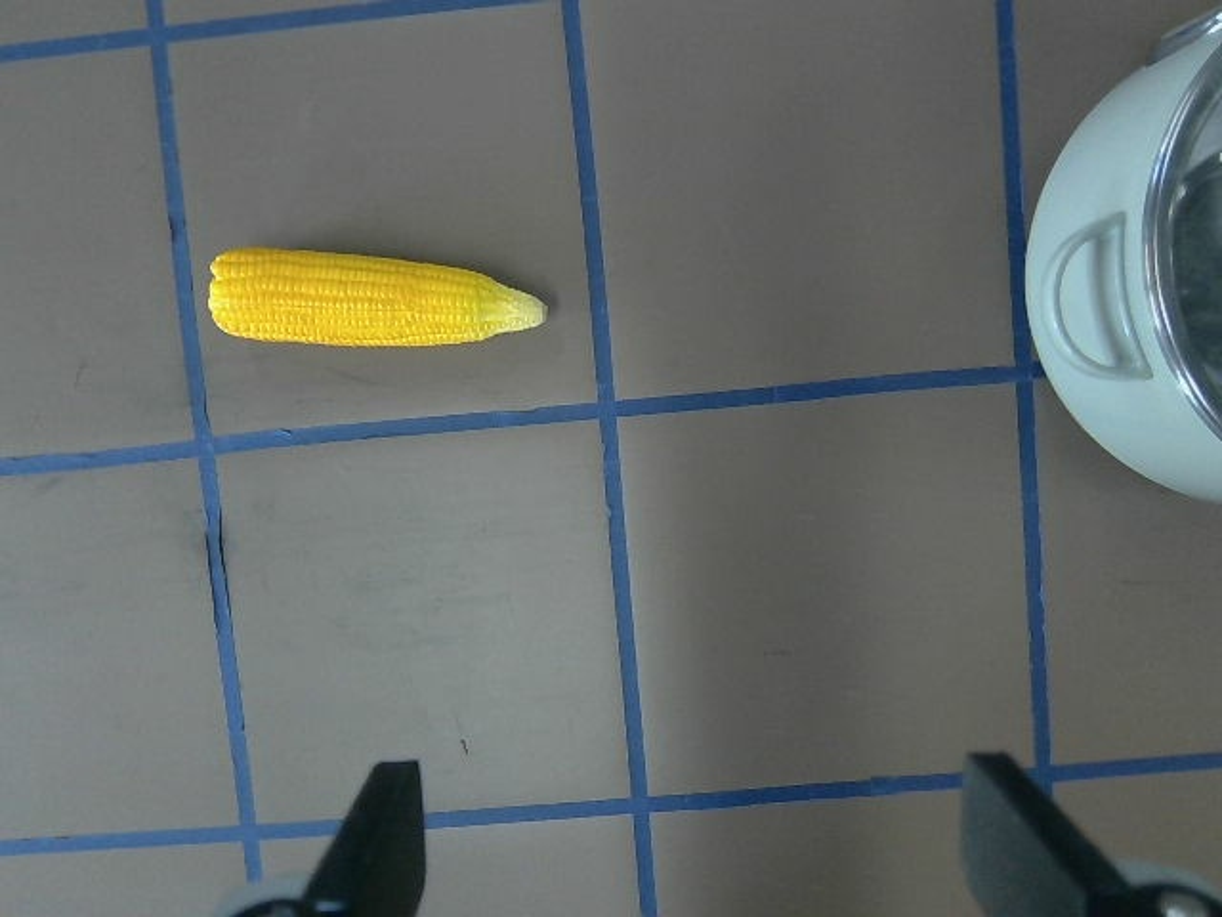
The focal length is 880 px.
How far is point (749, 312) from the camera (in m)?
0.507
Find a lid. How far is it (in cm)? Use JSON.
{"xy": [1169, 247], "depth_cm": 36.5}
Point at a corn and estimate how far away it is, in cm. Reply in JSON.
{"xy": [270, 295], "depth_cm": 46.8}
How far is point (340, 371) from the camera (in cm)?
51.8
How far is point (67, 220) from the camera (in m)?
0.515
